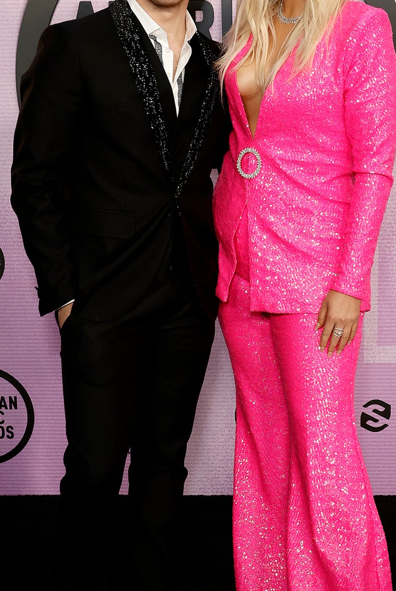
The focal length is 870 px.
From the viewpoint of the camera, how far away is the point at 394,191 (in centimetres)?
309

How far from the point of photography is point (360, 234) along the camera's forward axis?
1.84 meters

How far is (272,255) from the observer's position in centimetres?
193

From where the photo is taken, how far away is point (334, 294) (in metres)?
1.87

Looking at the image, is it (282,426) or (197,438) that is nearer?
(282,426)

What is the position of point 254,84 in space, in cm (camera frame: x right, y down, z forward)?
(13, -48, 197)

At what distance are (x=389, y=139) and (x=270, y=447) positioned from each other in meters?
0.78

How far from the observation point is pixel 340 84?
185 centimetres

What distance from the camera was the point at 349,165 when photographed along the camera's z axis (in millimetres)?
1927

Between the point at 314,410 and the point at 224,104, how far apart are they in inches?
31.3

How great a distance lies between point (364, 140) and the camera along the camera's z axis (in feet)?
6.02

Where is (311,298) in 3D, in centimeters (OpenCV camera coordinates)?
(25, 1, 190)

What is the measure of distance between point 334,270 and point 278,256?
0.13 metres

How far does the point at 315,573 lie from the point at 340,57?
1131 millimetres

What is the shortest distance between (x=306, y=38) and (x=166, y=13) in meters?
0.38

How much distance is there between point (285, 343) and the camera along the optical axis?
195 centimetres

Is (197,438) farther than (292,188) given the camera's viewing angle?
Yes

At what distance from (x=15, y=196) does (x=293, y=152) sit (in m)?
0.66

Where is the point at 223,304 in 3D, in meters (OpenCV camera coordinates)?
(0.06, 0.02, 2.12)

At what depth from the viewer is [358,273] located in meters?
1.86
